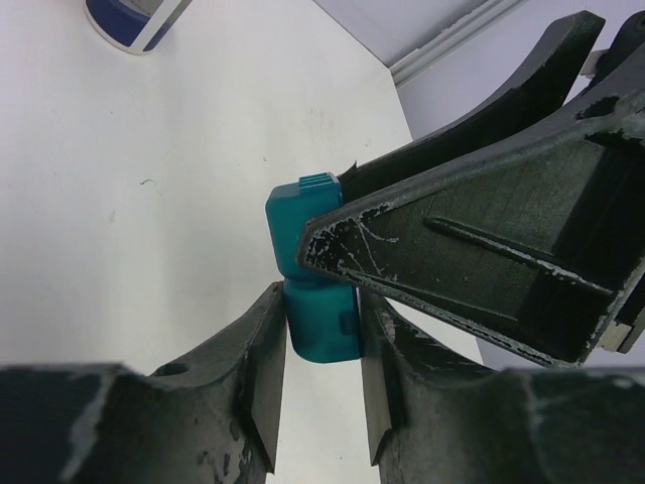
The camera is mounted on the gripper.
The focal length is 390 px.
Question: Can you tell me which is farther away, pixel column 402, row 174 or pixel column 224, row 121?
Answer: pixel column 224, row 121

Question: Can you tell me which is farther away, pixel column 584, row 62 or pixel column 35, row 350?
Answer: pixel column 35, row 350

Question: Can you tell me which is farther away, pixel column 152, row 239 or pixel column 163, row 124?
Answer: pixel column 163, row 124

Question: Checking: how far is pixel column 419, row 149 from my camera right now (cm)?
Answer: about 14.3 cm

